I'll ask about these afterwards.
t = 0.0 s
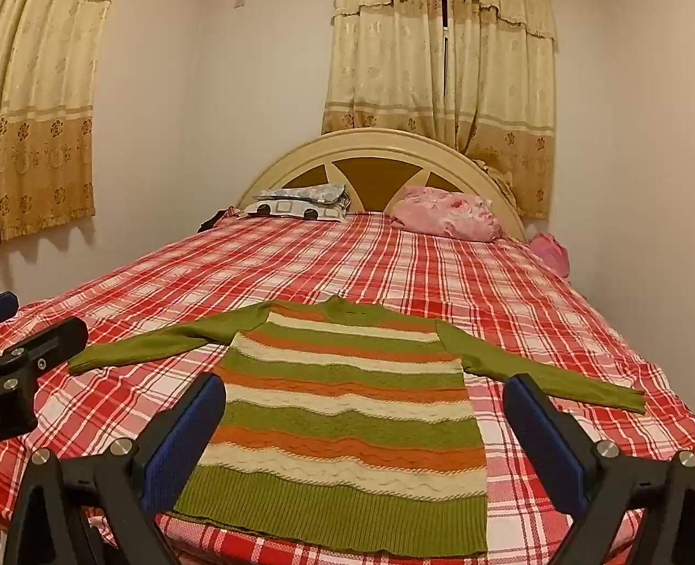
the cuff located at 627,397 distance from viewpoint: 41 centimeters
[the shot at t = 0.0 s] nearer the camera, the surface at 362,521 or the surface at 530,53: The surface at 362,521
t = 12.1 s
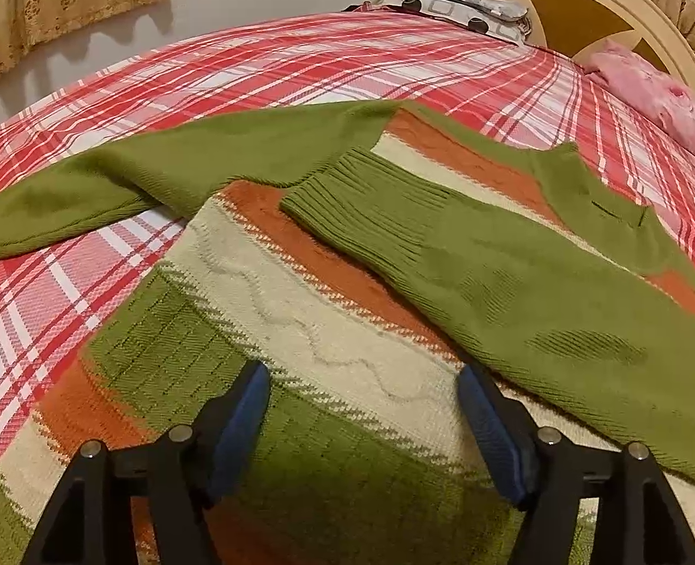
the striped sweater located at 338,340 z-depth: 12 centimeters
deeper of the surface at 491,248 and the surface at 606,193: The surface at 606,193
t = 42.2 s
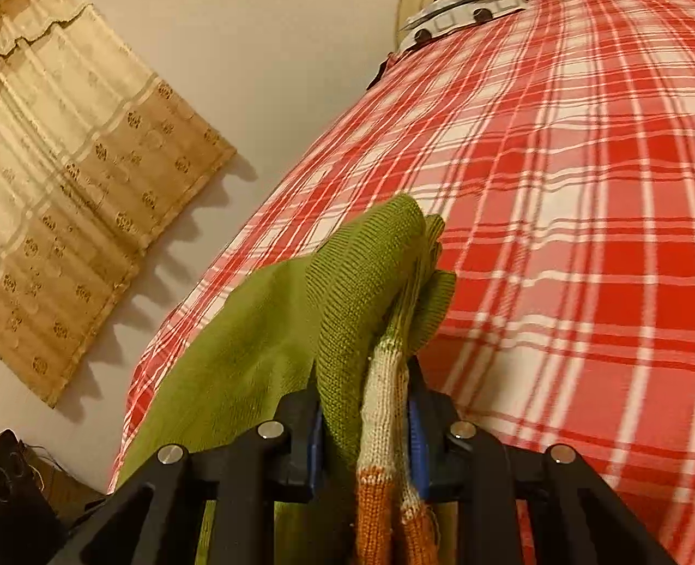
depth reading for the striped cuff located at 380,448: 8 centimeters
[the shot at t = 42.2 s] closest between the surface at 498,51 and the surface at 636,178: The surface at 636,178
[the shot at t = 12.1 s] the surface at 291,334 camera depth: 12 centimeters
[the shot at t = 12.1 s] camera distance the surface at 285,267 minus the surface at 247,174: -2 centimeters
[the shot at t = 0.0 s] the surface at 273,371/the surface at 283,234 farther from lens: The surface at 283,234
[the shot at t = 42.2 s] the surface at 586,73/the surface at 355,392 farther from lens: The surface at 586,73
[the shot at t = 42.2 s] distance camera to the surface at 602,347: 15 centimeters
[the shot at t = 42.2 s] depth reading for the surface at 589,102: 27 centimeters
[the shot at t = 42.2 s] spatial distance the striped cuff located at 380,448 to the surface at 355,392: 2 centimeters
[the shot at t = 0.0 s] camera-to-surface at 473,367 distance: 54 centimeters
